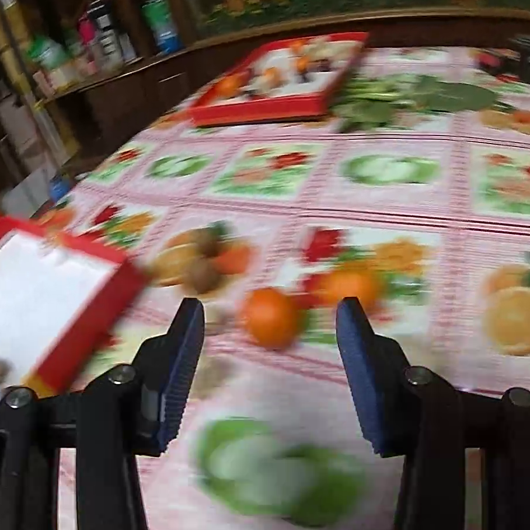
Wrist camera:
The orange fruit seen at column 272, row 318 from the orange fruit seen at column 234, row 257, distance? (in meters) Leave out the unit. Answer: 0.091
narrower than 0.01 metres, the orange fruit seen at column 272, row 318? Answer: No.
